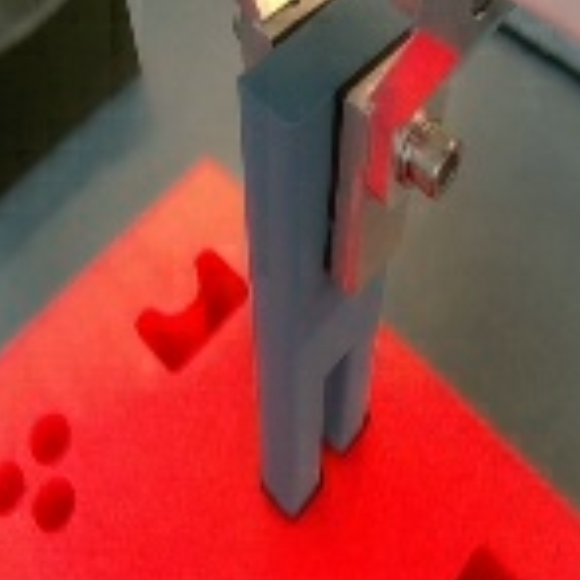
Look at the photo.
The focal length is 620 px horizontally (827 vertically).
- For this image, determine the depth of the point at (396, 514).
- 207 millimeters.
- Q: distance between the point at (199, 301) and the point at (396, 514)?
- About 103 millimeters.
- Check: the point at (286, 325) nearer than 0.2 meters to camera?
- yes
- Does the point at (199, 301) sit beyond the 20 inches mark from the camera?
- no
